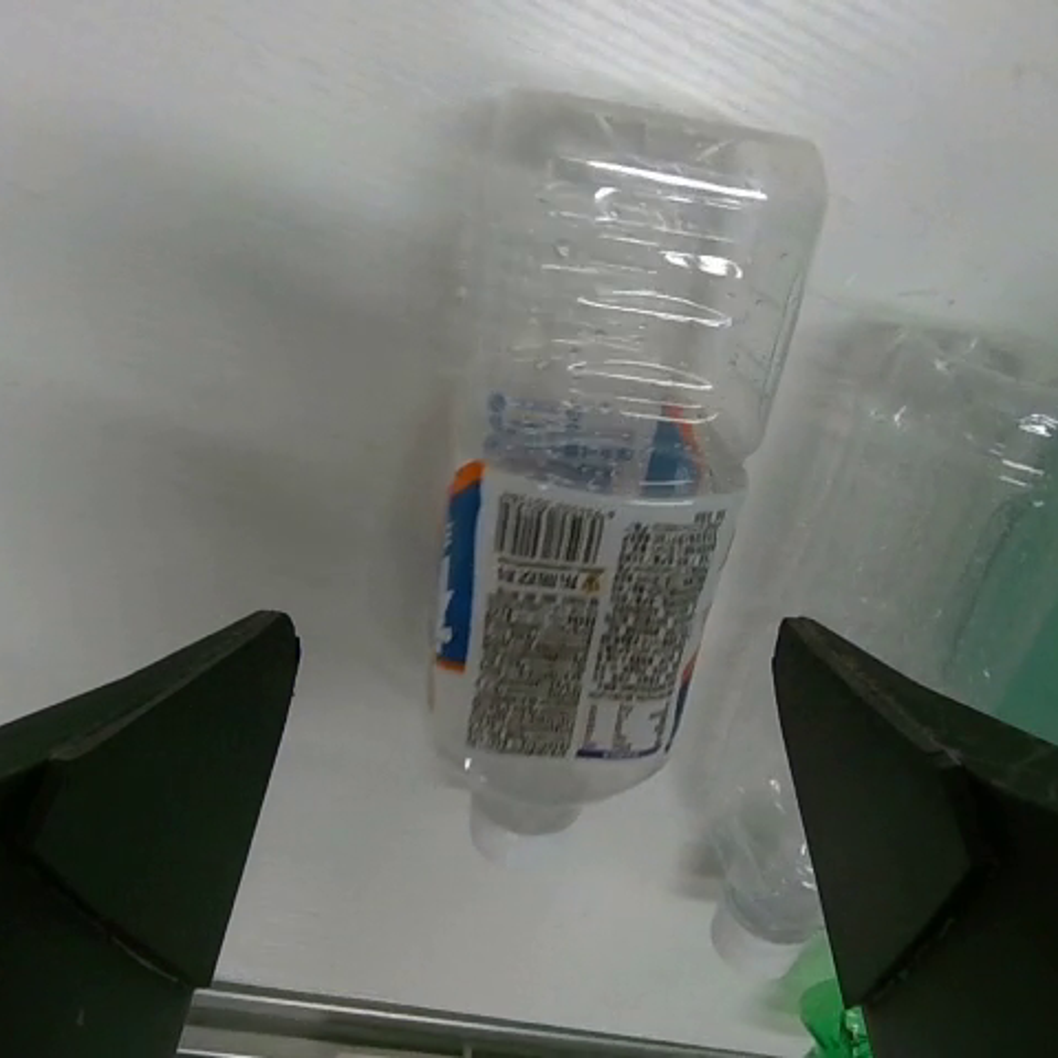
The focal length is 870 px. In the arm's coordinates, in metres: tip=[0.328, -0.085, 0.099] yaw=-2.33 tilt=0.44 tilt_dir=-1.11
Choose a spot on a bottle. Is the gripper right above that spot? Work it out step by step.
Bottle: pixel (644, 241)
Where the gripper would land: (512, 553)
Gap right in the image ≈ 0.039 m
Gap up in the image ≈ 0.052 m
Image right, in the arm's axes = (cos(yaw), sin(yaw)) = (cos(-2.33), sin(-2.33)) = (-0.688, -0.725)
Image up, in the arm's axes = (-sin(yaw), cos(yaw)) = (0.725, -0.688)
Move = gap right × image right + gap up × image up = 0.039 × (-0.688, -0.725) + 0.052 × (0.725, -0.688) = (0.011, -0.064) m
Target = tip + move = (0.328, -0.085) + (0.011, -0.064) = (0.339, -0.149) m
Length of the move = √(0.011² + (-0.064)²) = 0.065 m
Lined up (within 0.02 m)? 0.065 ≥ 0.02, so no
